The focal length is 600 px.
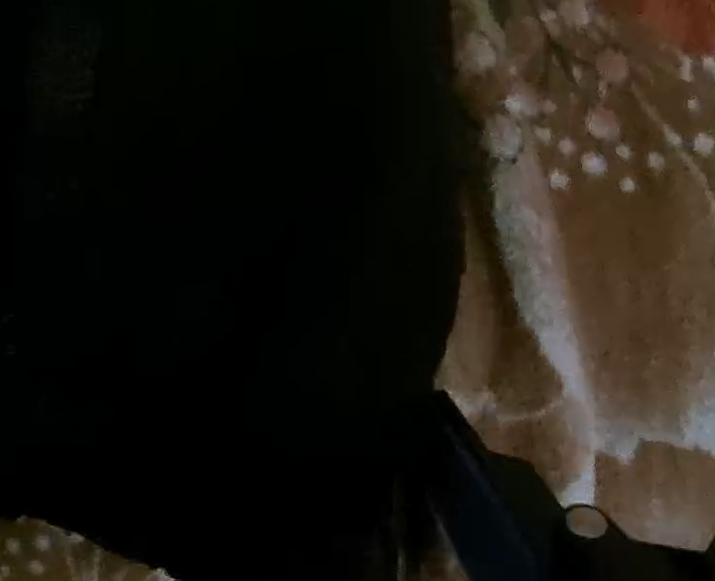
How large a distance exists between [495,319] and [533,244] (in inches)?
0.81

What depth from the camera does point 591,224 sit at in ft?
0.495

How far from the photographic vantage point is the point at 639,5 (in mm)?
148

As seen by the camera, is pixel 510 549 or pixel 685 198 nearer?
pixel 510 549

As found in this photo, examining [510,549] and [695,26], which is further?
[695,26]

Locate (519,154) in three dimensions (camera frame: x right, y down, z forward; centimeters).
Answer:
(4.1, -3.2, 14.1)

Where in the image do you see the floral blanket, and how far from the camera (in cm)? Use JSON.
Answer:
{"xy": [692, 200], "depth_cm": 14.6}

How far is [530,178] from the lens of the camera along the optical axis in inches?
5.61

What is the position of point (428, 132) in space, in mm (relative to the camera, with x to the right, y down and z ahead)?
(18, -37, 137)

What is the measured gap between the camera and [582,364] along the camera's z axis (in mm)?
148

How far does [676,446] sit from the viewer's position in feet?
0.475

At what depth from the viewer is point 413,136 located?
0.137 meters

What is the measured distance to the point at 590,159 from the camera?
0.496ft

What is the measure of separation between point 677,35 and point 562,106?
4.7 centimetres

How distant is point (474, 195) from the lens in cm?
14.6

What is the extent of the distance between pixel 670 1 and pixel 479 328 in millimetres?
114

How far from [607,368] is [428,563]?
67mm
